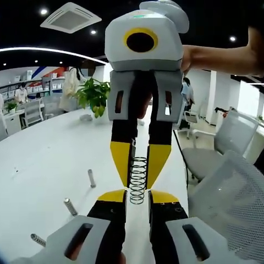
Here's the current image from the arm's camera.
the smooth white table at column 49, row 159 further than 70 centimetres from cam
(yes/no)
No
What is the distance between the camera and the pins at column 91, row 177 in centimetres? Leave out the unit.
27.3
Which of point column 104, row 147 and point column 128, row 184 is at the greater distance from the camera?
point column 104, row 147
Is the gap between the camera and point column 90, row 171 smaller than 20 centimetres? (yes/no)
No
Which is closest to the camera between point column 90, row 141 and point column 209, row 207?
point column 209, row 207
